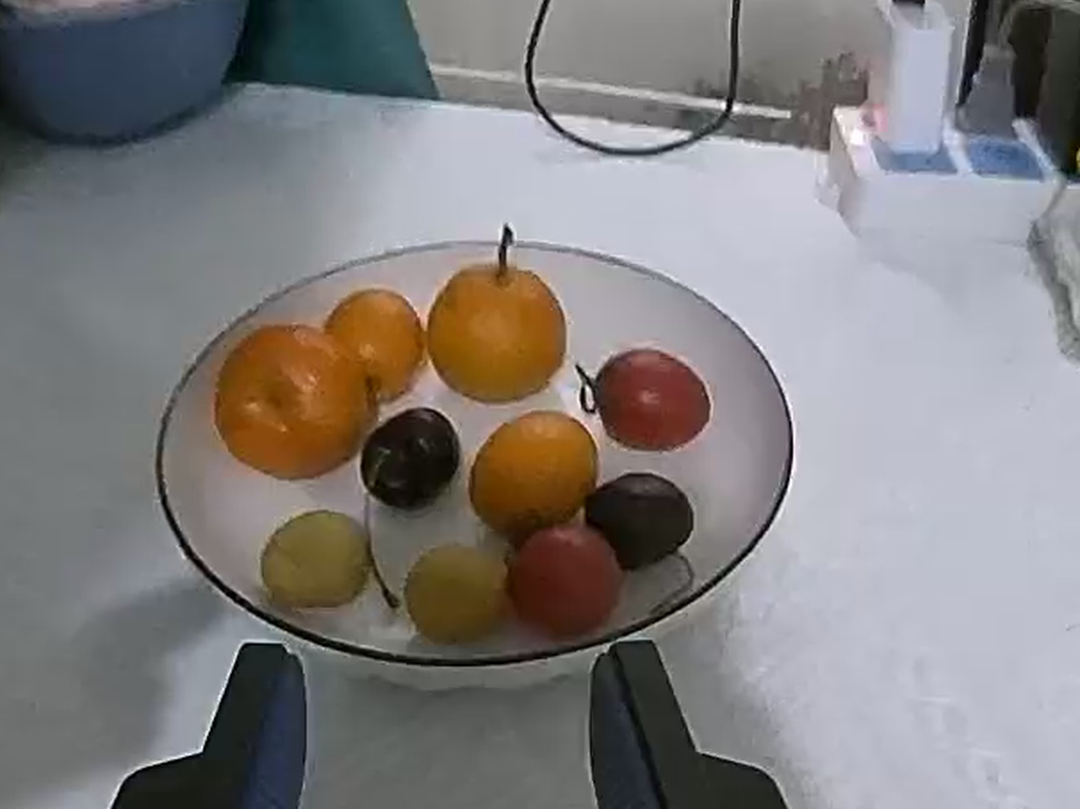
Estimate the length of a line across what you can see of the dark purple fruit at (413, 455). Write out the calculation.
Physical size ≈ 3.0 cm
Edge pixels: (372, 497), (449, 420)
Apparent size = √((449 − 372)² + (497 − 420)²) = 109 px
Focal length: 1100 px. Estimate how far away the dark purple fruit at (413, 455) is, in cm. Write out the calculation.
Distance = focal length × physical size / apparent size = 1100 × 3.0 / 109 = 30.3 cm
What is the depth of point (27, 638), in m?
0.289
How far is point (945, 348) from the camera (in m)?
0.365
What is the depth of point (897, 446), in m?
0.329
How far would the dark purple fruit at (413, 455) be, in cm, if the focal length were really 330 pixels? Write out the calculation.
Distance = focal length × physical size / apparent size = 330 × 3.0 / 109 = 9.1 cm
